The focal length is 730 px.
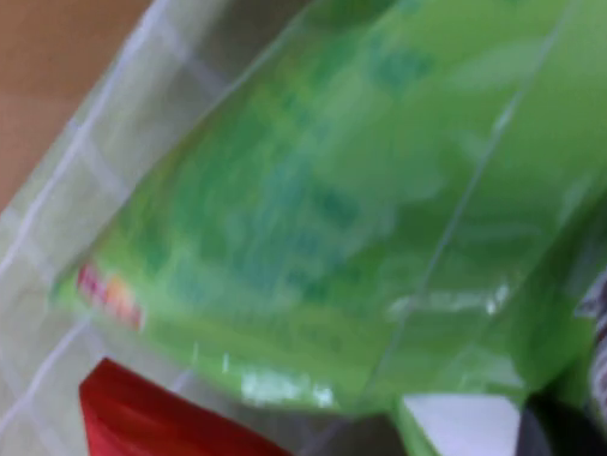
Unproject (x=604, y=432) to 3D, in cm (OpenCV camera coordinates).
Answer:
(4.2, 2.9, 10.3)

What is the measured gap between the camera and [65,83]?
234 millimetres

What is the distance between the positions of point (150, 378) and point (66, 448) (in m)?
0.057

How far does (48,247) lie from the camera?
0.864 feet

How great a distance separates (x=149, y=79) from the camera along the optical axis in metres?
0.230

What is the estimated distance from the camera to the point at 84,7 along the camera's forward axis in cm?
21.0

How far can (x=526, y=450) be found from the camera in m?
0.112

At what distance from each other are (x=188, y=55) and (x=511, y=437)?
0.490 feet

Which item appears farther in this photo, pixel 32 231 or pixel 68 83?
pixel 32 231

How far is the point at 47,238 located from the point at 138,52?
7.9 cm

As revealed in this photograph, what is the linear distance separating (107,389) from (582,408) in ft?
0.374

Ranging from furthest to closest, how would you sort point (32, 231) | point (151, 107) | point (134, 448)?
point (32, 231), point (151, 107), point (134, 448)

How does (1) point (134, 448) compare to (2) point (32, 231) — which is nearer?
(1) point (134, 448)

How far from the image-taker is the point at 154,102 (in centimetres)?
23.0

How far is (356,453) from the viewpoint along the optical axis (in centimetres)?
19.8

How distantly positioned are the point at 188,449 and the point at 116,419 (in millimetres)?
19

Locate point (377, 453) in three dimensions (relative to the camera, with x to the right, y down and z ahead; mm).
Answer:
(20, 61, 194)

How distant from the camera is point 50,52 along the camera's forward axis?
217 mm

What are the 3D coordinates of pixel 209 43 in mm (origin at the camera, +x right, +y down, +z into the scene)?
(-28, -54, 216)

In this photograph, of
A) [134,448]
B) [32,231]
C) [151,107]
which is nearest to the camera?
[134,448]

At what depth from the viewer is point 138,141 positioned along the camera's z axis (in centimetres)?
23.5

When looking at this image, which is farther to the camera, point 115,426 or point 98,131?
point 98,131
